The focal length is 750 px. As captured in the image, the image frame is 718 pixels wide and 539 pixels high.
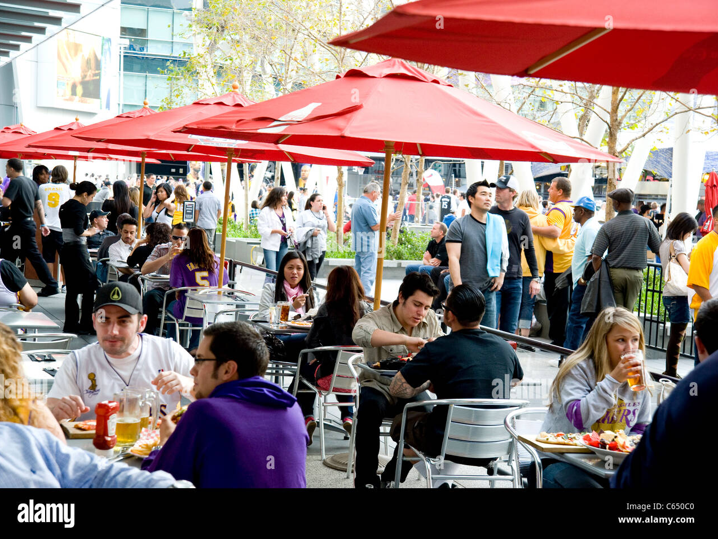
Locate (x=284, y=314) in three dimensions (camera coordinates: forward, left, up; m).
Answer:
(7.04, 0.70, -0.42)

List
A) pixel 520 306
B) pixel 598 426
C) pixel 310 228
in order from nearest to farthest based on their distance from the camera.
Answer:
pixel 598 426 → pixel 520 306 → pixel 310 228

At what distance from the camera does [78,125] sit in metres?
12.7

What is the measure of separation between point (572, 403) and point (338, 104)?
8.44 ft

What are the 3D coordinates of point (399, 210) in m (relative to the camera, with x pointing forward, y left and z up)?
(14.96, -0.81, 1.17)

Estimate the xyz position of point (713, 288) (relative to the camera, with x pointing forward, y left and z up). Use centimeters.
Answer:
(708, -334, -18)

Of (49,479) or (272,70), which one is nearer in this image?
(49,479)

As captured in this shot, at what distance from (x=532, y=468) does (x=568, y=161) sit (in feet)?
8.77

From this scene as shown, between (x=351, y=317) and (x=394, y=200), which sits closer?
(x=351, y=317)

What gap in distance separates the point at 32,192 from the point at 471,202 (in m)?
7.74

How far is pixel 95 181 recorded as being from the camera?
3592 centimetres

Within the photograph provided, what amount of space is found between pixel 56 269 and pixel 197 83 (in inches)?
668

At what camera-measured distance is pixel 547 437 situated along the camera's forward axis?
12.3 feet

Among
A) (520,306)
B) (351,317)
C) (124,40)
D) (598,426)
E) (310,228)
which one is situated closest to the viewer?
(598,426)

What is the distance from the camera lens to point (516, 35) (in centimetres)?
243

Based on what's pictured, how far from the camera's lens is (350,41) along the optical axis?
250 centimetres

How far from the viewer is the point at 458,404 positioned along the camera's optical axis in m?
4.46

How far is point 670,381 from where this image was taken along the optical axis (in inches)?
183

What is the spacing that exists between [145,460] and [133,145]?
7638 mm

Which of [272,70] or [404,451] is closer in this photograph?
[404,451]

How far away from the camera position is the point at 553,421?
4.12 meters

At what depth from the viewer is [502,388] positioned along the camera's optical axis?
14.9ft

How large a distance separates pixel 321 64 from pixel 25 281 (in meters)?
21.4
